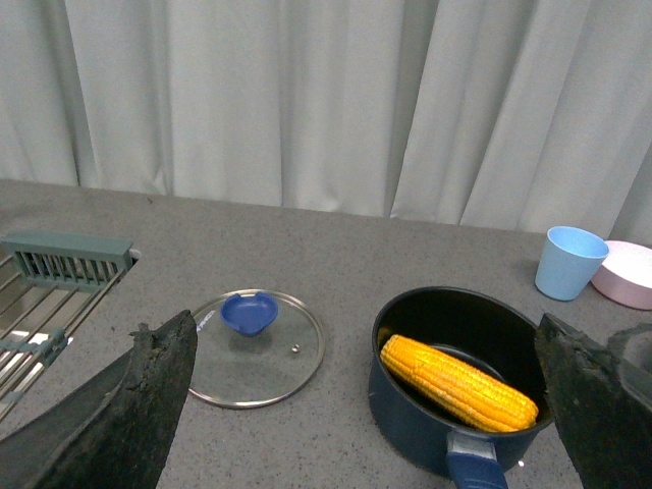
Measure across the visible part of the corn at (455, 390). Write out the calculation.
Actual size ≈ 4.6 cm
Edges: (445, 409), (470, 364)
Size in pixels = √((470 − 445)² + (409 − 364)²) = 51 px
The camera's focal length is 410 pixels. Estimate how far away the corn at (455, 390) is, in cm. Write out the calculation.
Depth = focal length × actual size ÷ size in pixels = 410 × 4.6 ÷ 51 = 37.0 cm
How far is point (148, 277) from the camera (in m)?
0.558
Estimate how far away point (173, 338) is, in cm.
8.4
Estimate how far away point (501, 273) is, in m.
0.614
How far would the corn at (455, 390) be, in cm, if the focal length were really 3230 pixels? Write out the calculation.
Depth = focal length × actual size ÷ size in pixels = 3230 × 4.6 ÷ 51 = 291.3 cm
